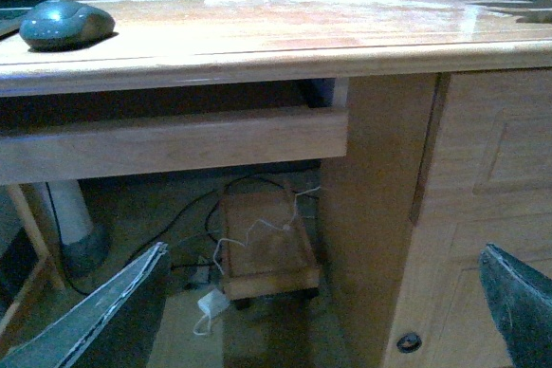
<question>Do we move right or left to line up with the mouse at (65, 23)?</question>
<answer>Left, no doubt.</answer>
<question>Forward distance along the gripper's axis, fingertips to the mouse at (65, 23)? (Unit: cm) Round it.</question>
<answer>27 cm forward.</answer>
